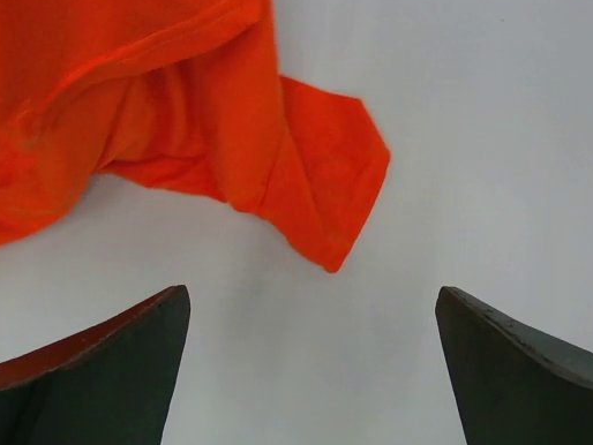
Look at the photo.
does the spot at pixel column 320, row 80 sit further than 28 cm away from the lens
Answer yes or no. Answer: Yes
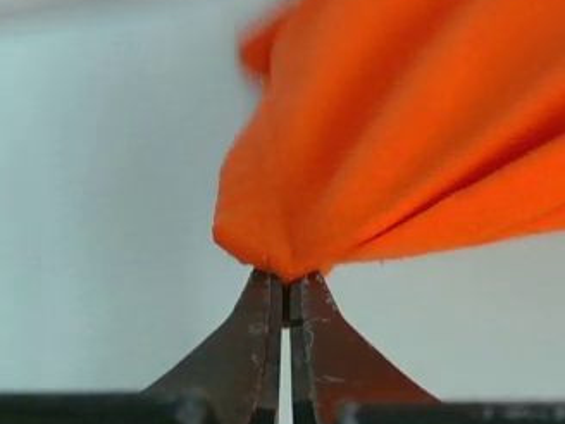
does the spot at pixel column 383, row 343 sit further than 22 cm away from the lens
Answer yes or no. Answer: Yes
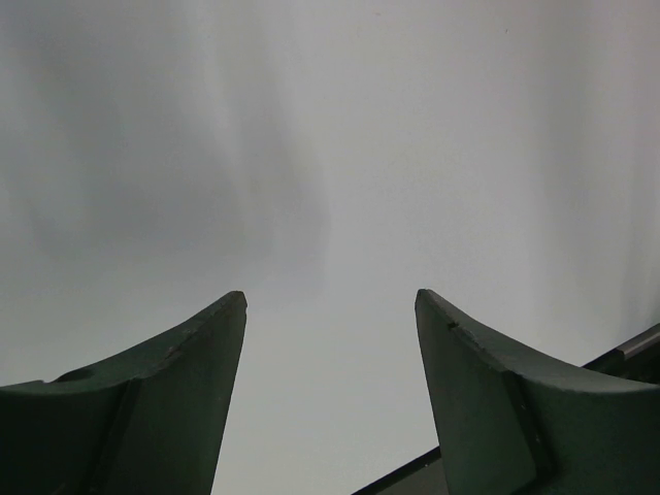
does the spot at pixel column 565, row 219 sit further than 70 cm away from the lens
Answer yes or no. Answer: No
